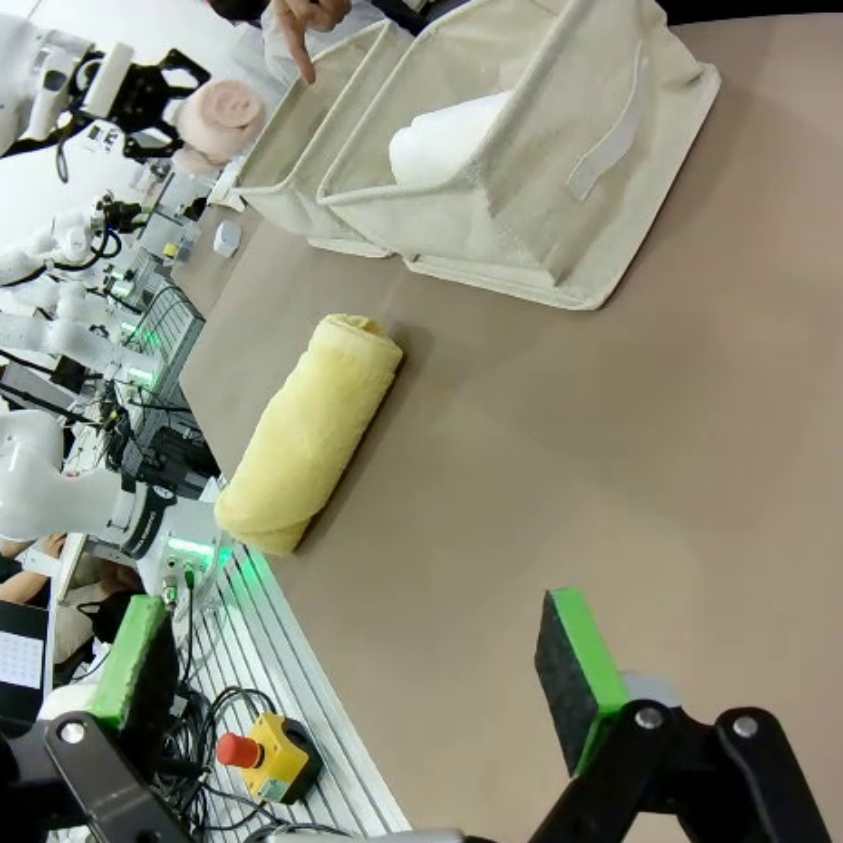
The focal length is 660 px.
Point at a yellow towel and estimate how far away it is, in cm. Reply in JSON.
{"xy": [312, 426], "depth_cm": 54.1}
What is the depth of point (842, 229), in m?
0.270
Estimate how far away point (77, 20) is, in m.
3.704
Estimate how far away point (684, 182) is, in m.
0.375
